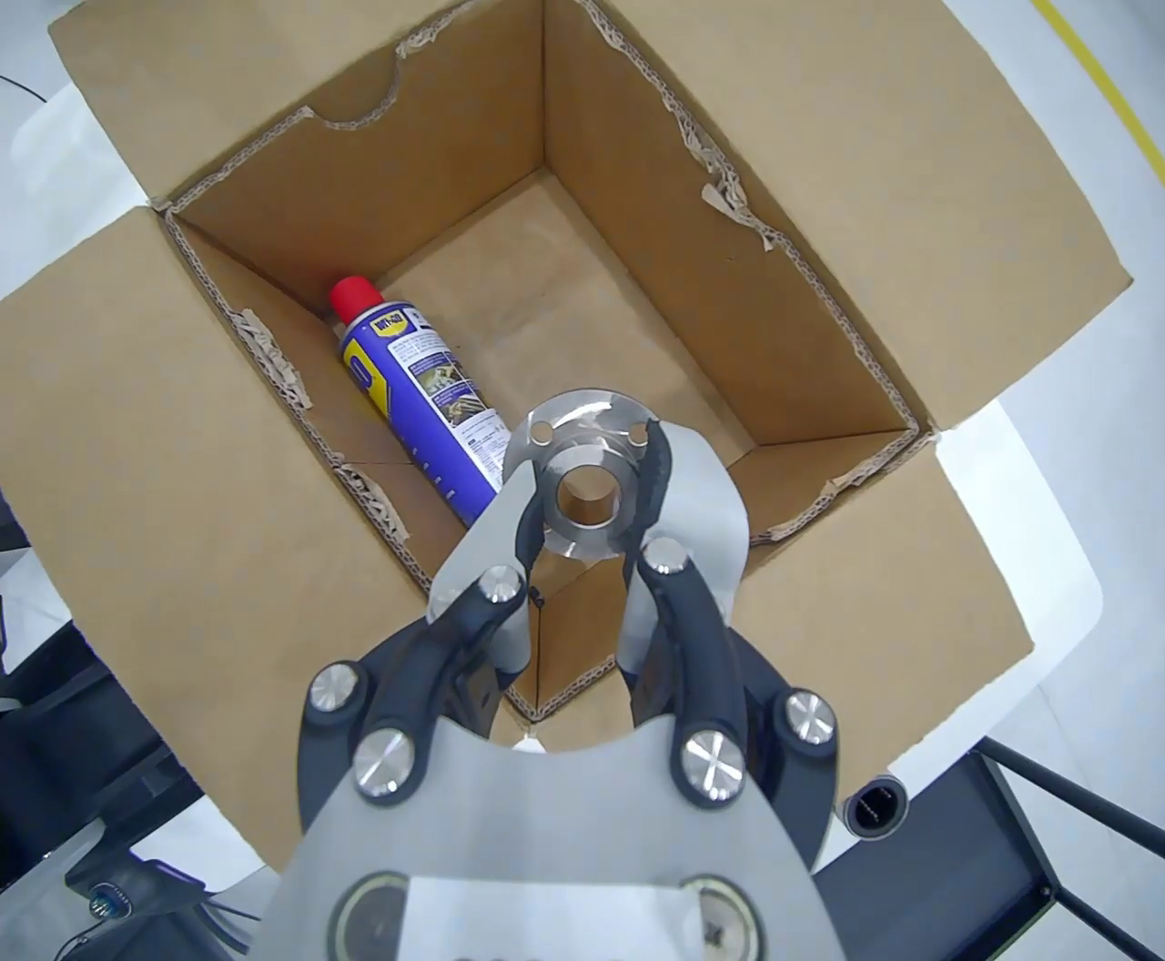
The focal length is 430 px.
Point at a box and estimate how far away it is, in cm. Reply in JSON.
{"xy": [637, 182], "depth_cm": 25.9}
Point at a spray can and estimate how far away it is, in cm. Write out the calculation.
Location: (414, 383)
Edge pixels: (386, 418), (460, 363)
Apparent size = sqrt((460 - 386)^2 + (418 - 363)^2) = 92 px
True size: about 6.1 cm
Distance from the camera = focal length * true size / apparent size = 430 * 6.1 / 92 = 28.5 cm
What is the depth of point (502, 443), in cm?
28.7
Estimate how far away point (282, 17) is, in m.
0.183
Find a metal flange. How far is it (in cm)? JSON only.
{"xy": [582, 420], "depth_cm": 13.0}
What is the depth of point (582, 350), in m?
0.346
